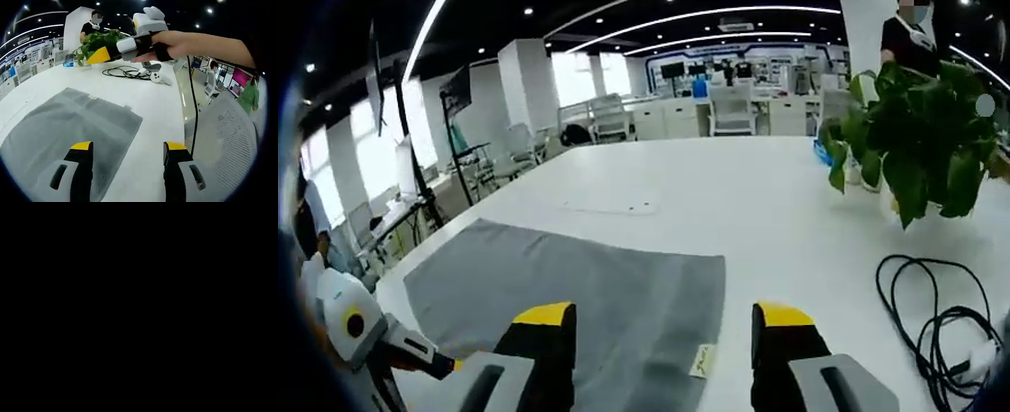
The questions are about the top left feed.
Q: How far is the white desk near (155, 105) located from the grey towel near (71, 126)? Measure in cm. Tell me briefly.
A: I'd say 26.8 cm.
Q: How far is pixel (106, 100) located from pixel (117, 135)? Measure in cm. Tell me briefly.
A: I'd say 14.0 cm.
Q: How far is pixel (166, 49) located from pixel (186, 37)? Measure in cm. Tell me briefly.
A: I'd say 5.3 cm.
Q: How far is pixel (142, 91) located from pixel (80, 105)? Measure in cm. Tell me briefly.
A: I'd say 25.3 cm.
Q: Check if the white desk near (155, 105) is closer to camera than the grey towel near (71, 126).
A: No.
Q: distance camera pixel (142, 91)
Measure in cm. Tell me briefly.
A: The camera is 38.0 cm from pixel (142, 91).
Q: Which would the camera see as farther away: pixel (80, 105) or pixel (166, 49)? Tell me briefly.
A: I think pixel (80, 105).
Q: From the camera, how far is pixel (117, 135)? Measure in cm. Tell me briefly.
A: Depth: 18.9 cm.
